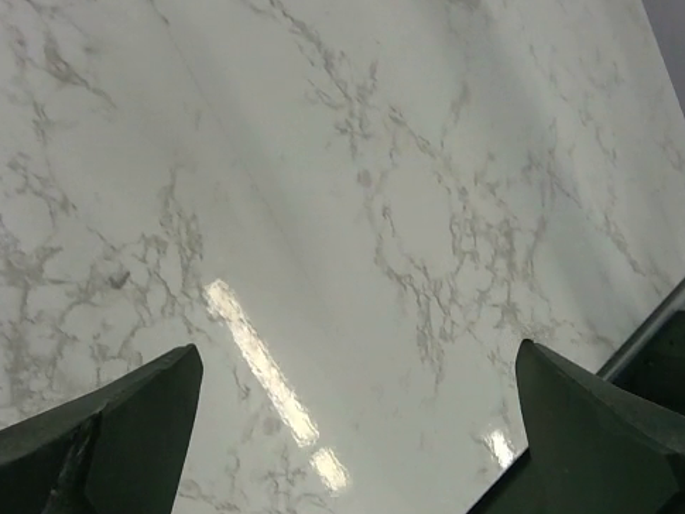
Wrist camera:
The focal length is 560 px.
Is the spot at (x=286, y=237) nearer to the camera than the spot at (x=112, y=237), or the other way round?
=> spot at (x=112, y=237)
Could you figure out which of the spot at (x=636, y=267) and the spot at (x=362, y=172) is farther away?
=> spot at (x=636, y=267)
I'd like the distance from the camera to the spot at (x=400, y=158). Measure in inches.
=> 17.5
